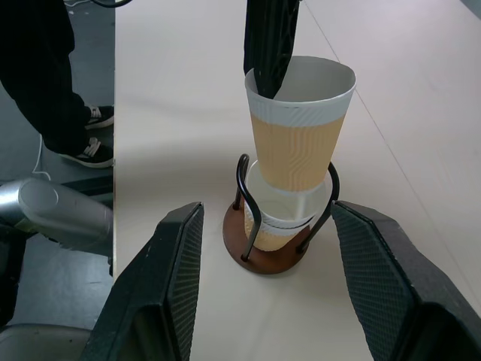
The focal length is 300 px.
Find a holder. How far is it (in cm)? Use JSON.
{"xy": [273, 262], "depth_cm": 32.7}
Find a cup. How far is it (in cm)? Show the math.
Location: (296, 124)
Edge pixels: (253, 131), (344, 116)
Size in the image = sqrt((344 - 253)^2 + (131 - 116)^2) = 92 px
True size: about 5.4 cm
Distance = focal length * true size / size in the image = 300 * 5.4 / 92 = 17.6 cm
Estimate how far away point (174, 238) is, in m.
0.073
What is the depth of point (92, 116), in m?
1.230
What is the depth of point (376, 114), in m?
0.471
